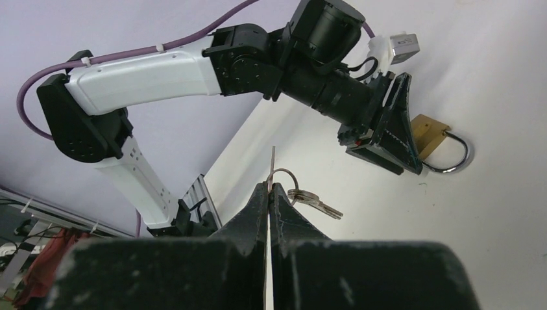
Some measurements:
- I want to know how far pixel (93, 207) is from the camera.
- 821 millimeters.
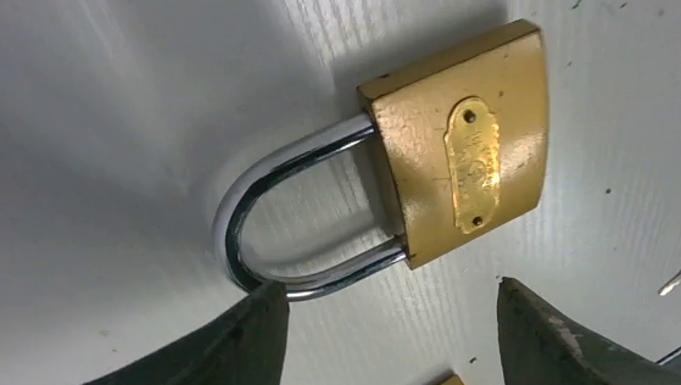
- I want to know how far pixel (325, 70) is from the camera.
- 132 millimeters.
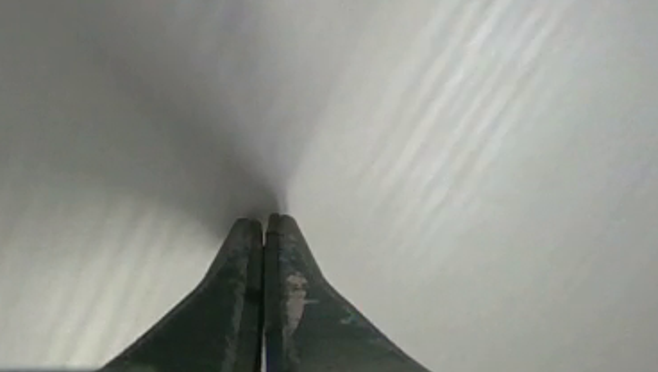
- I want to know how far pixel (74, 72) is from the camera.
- 123 millimeters.
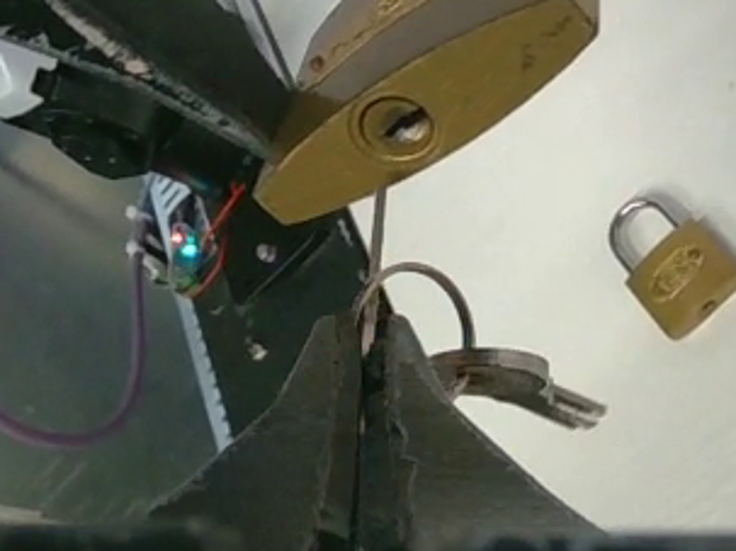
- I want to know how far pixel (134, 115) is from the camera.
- 523 millimeters.
